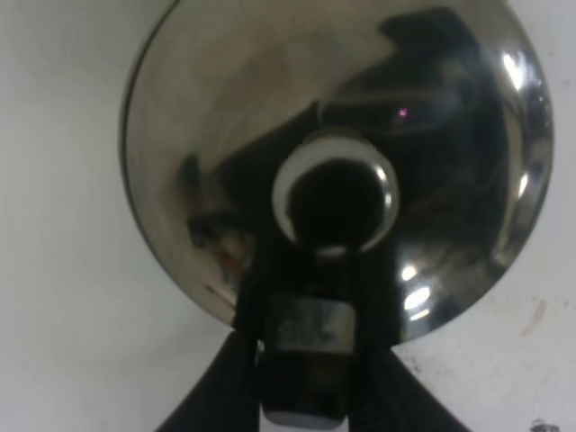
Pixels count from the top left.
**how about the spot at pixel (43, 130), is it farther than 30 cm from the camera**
No

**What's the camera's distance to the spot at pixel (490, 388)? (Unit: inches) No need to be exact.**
8 in

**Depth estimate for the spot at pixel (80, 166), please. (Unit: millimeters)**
191 mm

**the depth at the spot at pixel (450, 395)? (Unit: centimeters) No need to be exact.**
21 cm

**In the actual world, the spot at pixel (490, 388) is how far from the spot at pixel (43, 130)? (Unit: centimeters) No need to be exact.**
18 cm

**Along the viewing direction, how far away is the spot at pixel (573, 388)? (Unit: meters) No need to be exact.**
0.20 m

